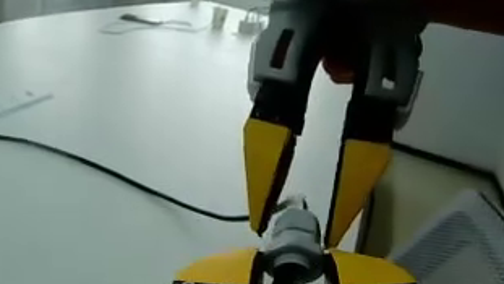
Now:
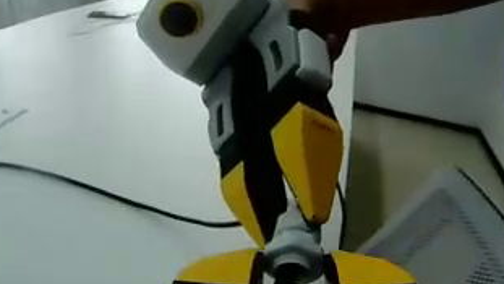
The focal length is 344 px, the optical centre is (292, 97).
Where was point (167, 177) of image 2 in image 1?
[186, 177]
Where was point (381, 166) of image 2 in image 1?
[394, 198]
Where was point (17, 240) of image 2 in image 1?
[24, 215]
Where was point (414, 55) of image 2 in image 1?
[436, 94]
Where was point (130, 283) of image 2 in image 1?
[136, 272]
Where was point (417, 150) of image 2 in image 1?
[430, 188]
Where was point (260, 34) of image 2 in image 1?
moved
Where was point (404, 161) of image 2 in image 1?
[416, 198]
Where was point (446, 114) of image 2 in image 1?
[463, 156]
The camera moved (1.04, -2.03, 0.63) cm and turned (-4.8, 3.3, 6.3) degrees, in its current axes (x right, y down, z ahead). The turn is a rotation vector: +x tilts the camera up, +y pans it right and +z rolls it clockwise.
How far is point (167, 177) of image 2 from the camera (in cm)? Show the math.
Same point in image 1: (186, 177)
Lens distortion: too large to triangulate
Depth by eye ≈ 43.3 cm
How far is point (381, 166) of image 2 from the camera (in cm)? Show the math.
Same point in image 1: (394, 198)
Lens distortion: too large to triangulate
Depth by eye ≈ 195.8 cm
